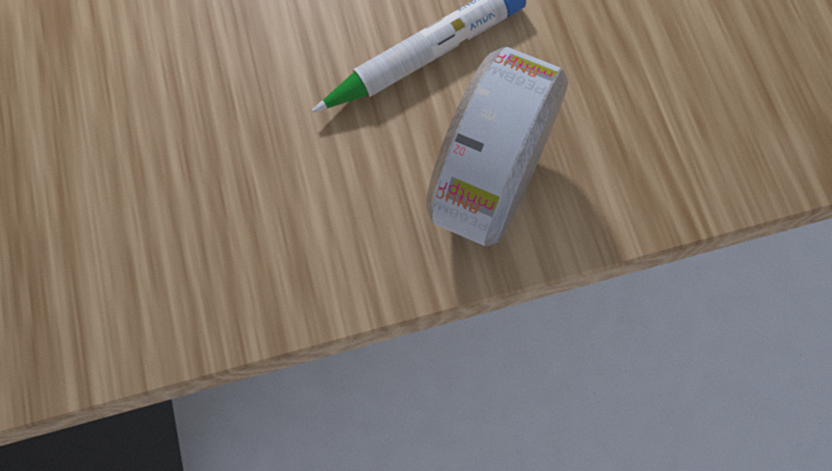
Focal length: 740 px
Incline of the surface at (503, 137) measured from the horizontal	19 deg
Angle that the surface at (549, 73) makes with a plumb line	52 deg
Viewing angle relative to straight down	17 deg
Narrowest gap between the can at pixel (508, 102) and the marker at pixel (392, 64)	4 centimetres
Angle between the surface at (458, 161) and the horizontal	39 deg
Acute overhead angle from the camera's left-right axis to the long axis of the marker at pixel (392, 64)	32 deg
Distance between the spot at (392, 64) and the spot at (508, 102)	10 centimetres
